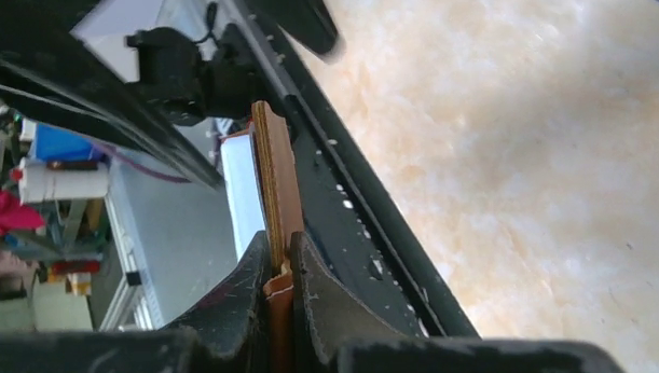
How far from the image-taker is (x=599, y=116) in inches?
10.96

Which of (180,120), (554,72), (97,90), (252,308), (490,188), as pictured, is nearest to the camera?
(252,308)

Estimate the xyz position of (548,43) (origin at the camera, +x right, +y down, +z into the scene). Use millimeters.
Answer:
(136, -90, 298)

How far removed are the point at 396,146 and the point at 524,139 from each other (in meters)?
0.11

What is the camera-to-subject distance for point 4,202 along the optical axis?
2.49 meters

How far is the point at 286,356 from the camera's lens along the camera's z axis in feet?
0.30

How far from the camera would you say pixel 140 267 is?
0.83 meters

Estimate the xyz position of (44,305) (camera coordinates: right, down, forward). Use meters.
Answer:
(-2.697, 1.129, 4.234)

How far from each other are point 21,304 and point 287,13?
5619 millimetres

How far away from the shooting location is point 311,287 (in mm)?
97

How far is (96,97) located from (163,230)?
26.33 inches

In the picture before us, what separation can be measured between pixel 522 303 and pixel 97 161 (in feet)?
2.96

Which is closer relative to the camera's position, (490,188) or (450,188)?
(490,188)

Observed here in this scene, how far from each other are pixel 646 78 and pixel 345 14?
0.25 meters

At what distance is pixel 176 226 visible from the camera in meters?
0.71

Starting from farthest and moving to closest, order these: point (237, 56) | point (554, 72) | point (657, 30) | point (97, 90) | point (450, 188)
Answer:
point (237, 56), point (450, 188), point (554, 72), point (657, 30), point (97, 90)

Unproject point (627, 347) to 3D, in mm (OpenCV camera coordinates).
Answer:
(166, 90, 272)

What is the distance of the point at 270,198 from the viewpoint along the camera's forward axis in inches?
4.55

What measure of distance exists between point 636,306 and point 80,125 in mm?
292

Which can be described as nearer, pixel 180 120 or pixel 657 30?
pixel 657 30

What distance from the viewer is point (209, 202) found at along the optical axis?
626 millimetres

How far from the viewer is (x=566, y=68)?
29.0 cm

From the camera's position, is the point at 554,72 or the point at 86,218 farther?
the point at 86,218
